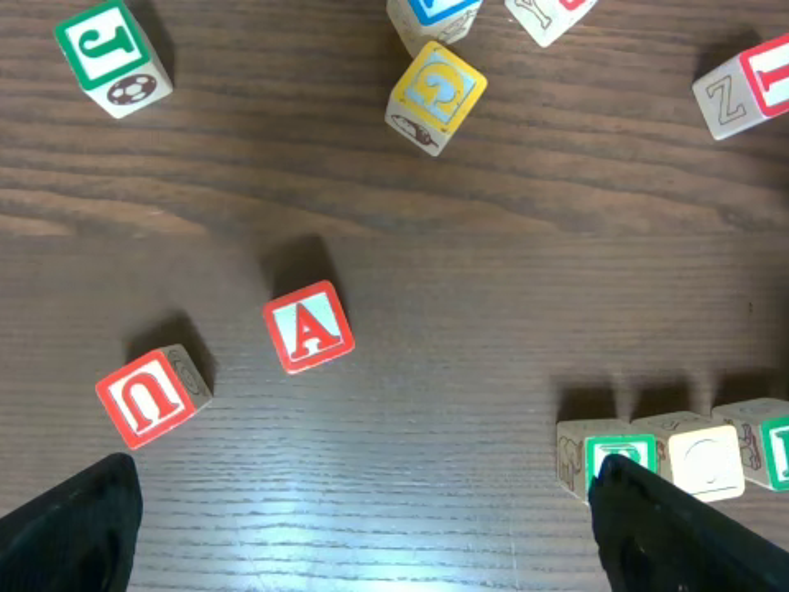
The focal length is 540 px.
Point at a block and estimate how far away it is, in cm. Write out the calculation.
Pixel: (104, 43)
Opposite edges: (78, 78), (148, 42)
Apparent span = √((148 − 78)² + (78 − 42)²) = 79 px
Real span ≈ 3.1 cm
Distance = focal length × real span ÷ apparent span = 540 × 3.1 ÷ 79 = 21.2 cm
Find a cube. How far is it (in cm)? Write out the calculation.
Pixel: (436, 92)
Opposite edges: (406, 135), (460, 59)
Apparent span = √((460 − 406)² + (135 − 59)²) = 93 px
Real span ≈ 3.8 cm
Distance = focal length × real span ÷ apparent span = 540 × 3.8 ÷ 93 = 22.1 cm
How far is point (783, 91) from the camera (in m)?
0.223
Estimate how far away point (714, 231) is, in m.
0.253
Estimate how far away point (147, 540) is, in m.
0.238
